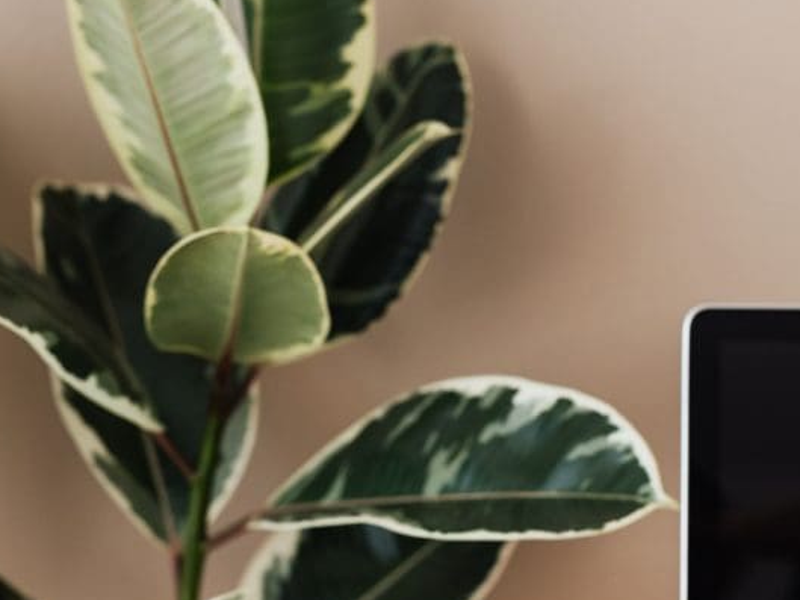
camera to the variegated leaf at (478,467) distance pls 107.4 centimetres
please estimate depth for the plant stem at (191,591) 115.7 centimetres
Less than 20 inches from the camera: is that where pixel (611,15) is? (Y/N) N
